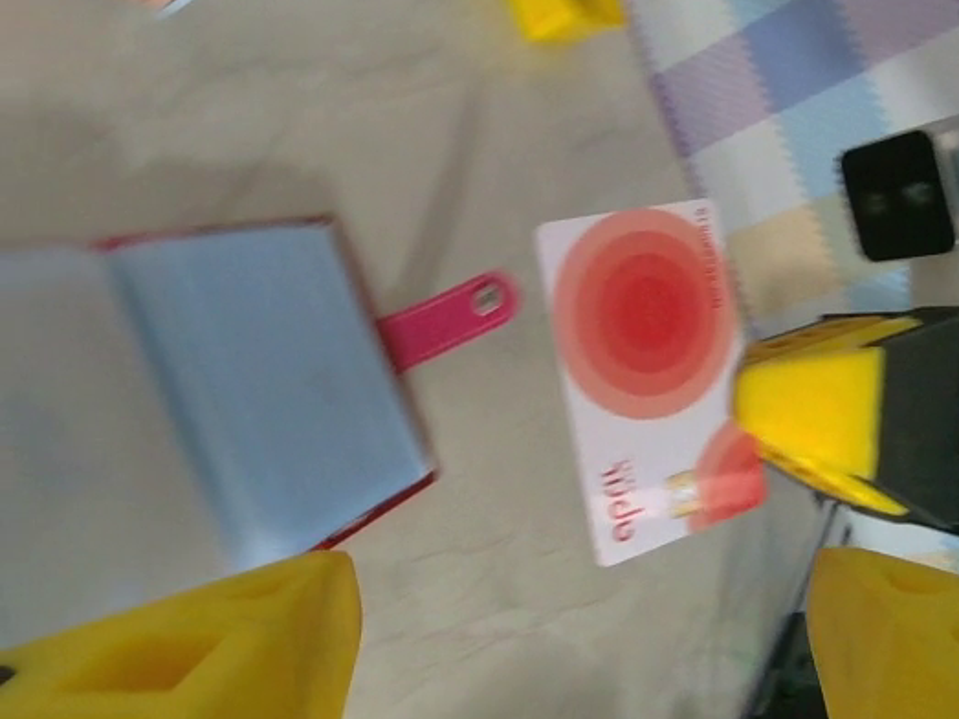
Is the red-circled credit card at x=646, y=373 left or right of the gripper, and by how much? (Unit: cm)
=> 1.7 to the right
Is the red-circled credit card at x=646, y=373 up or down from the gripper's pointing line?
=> down
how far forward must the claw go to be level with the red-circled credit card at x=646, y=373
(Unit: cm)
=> 9.0
